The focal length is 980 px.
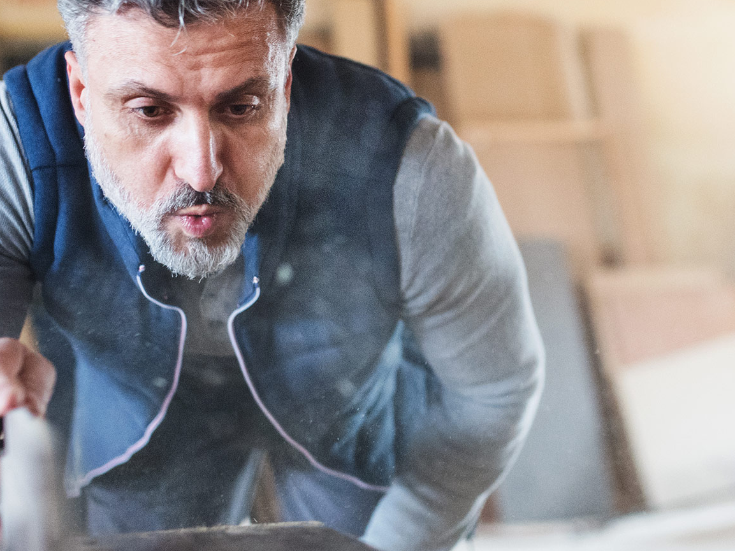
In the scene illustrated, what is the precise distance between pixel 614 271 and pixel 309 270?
9.33 ft

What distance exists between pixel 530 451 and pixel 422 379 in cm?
225

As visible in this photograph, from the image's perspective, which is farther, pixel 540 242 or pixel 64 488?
pixel 540 242

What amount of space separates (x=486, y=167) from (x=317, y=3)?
0.88 metres

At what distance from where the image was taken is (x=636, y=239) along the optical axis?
3.63m

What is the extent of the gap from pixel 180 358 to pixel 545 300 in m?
2.51

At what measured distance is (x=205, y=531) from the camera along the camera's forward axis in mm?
801

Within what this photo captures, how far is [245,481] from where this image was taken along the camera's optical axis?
0.95 meters

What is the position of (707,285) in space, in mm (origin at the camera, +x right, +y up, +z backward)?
(1329, -40, -3716)

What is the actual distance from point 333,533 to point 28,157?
41cm

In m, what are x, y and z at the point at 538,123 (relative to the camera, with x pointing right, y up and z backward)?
(0.63, 0.55, -3.50)

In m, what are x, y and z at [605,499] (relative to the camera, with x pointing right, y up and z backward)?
(0.78, -0.73, -3.13)

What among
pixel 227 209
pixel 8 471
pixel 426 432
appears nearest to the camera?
pixel 8 471

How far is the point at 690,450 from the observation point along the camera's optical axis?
3442 mm

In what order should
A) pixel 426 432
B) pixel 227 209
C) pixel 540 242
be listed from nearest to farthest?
pixel 227 209
pixel 426 432
pixel 540 242

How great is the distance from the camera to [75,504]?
0.95 meters

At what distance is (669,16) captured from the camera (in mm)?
3952

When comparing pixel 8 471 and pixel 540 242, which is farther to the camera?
pixel 540 242

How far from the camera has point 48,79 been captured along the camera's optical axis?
2.86 ft

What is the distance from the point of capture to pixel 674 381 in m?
3.51

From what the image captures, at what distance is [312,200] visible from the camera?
2.97 feet

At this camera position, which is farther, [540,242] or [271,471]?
[540,242]

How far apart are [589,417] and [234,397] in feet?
8.12
